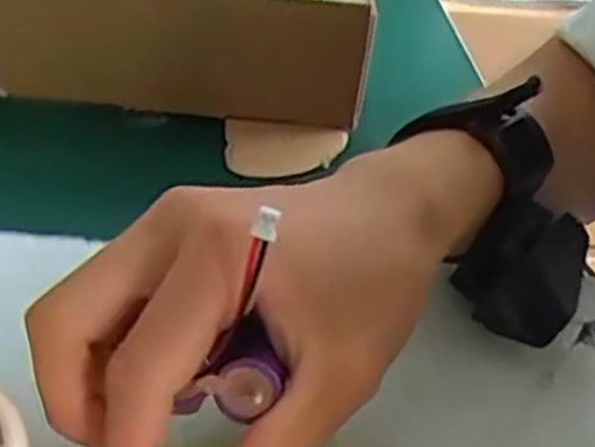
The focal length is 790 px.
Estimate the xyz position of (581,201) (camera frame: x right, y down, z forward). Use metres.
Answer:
(0.125, -0.009, 0.352)

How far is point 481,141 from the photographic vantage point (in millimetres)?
287

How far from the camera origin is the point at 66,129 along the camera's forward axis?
15.95 inches

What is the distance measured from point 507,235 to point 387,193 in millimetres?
78

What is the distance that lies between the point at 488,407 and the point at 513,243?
0.061 meters

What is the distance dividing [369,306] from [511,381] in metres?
0.105

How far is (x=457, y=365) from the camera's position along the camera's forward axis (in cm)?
28.5

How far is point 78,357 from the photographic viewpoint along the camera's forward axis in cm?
19.6

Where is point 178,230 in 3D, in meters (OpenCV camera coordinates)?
(-0.030, 0.002, 0.198)

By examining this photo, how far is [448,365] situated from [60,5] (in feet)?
0.858

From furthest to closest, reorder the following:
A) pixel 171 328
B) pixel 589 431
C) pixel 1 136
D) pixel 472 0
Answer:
pixel 472 0
pixel 1 136
pixel 589 431
pixel 171 328

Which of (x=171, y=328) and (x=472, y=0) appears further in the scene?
(x=472, y=0)

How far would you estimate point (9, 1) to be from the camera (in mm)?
398

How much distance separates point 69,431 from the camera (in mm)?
199

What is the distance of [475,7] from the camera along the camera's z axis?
33.81 inches

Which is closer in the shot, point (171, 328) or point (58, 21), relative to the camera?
point (171, 328)

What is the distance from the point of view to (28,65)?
17.32 inches

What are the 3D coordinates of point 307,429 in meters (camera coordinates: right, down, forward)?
(0.003, 0.053, 0.202)

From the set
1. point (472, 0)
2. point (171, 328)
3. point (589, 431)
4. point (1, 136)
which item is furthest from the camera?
point (472, 0)

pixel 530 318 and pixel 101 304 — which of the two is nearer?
pixel 101 304

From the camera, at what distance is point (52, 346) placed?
0.197 meters

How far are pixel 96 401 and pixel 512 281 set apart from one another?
15.6 centimetres
